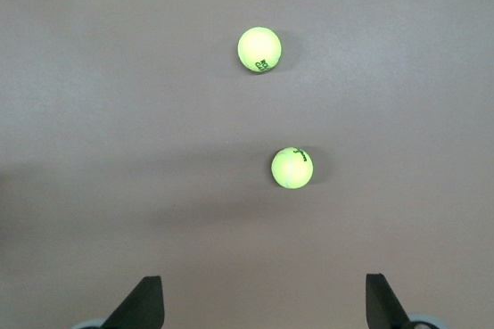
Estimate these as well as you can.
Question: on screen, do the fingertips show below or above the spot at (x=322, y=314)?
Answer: above

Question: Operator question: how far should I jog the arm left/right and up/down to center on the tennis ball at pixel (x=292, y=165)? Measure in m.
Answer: right: 0.022, then up: 0.001

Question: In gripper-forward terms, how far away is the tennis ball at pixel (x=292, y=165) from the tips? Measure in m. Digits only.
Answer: 0.380

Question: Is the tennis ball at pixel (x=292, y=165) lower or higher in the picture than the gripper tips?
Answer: higher

